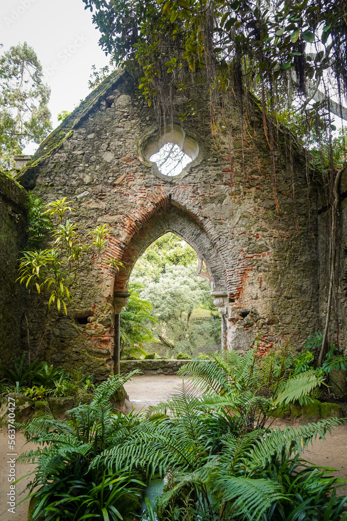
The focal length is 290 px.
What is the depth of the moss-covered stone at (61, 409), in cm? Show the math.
Opposite edges: (49, 405), (74, 405)
Actual size ≈ 31.2 cm
Apparent size = 74 - 49 = 25 px
Depth = focal length × actual size / apparent size = 290 × 31.2 / 25 = 361.9 cm
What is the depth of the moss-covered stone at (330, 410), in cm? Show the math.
Opposite edges: (320, 411), (341, 411)
Actual size ≈ 27.2 cm
Apparent size = 341 - 320 = 21 px
Depth = focal length × actual size / apparent size = 290 × 27.2 / 21 = 375.6 cm
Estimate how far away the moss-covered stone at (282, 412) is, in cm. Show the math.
Opposite edges: (272, 414), (290, 411)
Actual size ≈ 24.1 cm
Apparent size = √((290 - 272)² + (414 - 411)²) = 18 px
Depth = focal length × actual size / apparent size = 290 × 24.1 / 18 = 388.3 cm
